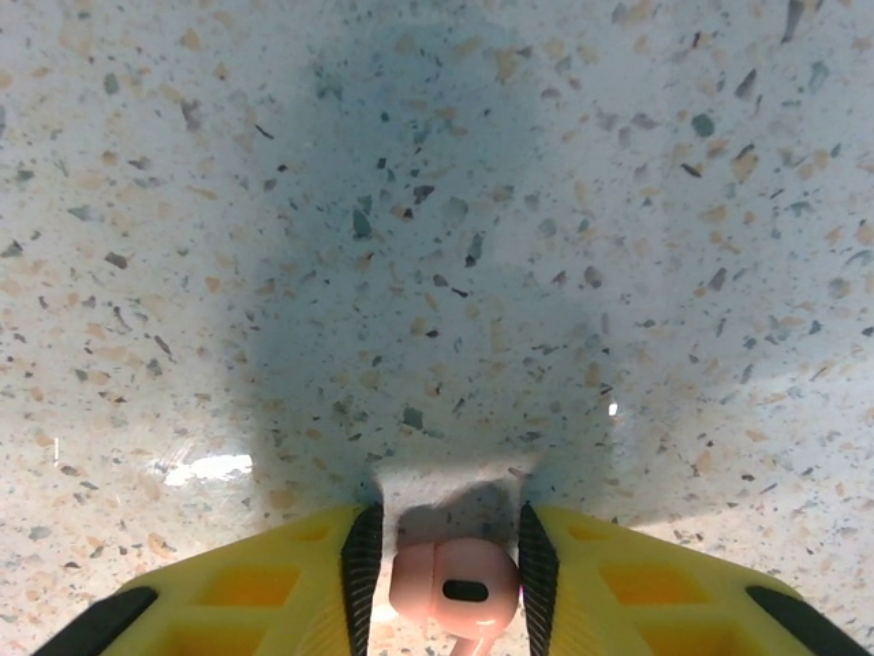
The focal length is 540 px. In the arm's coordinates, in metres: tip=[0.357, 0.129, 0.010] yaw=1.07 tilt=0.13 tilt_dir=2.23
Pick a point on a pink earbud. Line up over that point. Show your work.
Pink earbud: pixel (459, 581)
Spot straight below the gripper: (446, 532)
Offset right in the image ≈ 0.001 m
Offset up in the image ≈ -0.003 m
Image right, in the arm's axes = (cos(yaw), sin(yaw)) = (cos(1.07), sin(1.07)) = (0.480, 0.877)
Image up, in the arm's axes = (-sin(yaw), cos(yaw)) = (-0.877, 0.480)
Move = offset right · image right + offset up · image up = 0.001 · (0.480, 0.877) + (-0.003) · (-0.877, 0.480) = (0.003, -0.001) m
Target = tip + move = (0.357, 0.129) + (0.003, -0.001) = (0.360, 0.128) m
Length of the move = √(0.003² + (-0.001)²) = 0.003 m
Lined up already (within 0.02 m)? 0.003 < 0.02, so yes
